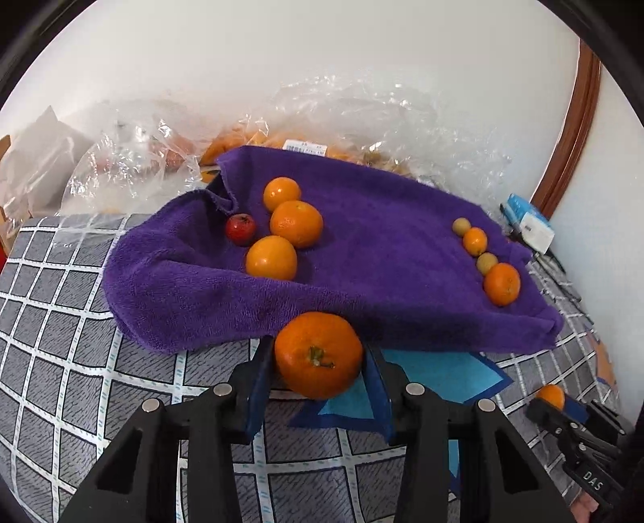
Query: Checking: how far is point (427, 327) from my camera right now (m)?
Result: 0.134 metres.
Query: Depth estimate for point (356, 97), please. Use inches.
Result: 11.5 inches.
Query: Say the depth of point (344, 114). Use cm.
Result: 30.8 centimetres.
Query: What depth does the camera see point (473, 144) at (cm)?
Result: 30.7 centimetres.
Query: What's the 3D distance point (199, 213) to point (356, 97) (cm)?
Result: 29.7 centimetres.
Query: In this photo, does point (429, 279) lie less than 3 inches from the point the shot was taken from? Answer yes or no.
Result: No.
